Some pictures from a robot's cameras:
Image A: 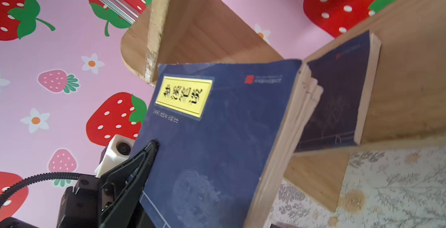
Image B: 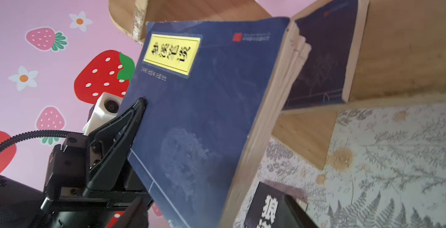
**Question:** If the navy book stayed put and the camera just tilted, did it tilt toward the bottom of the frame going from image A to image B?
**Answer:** yes

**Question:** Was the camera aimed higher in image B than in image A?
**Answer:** no

